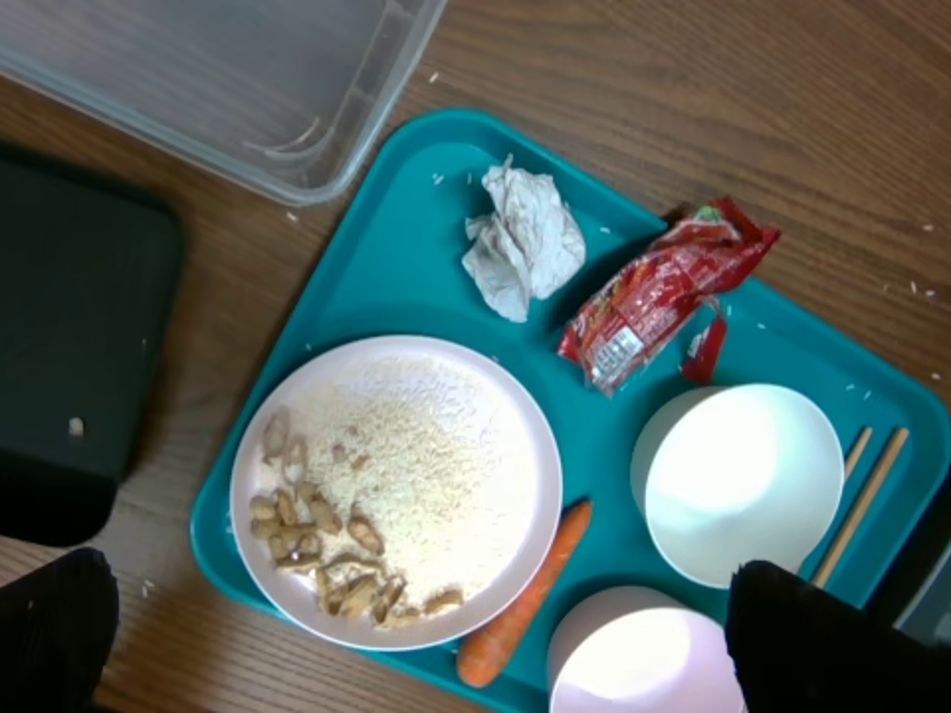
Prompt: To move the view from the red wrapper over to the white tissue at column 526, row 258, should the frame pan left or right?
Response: Left.

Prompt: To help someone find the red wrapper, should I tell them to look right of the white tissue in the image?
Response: Yes.

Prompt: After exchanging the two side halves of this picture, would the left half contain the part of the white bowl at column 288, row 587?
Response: No.

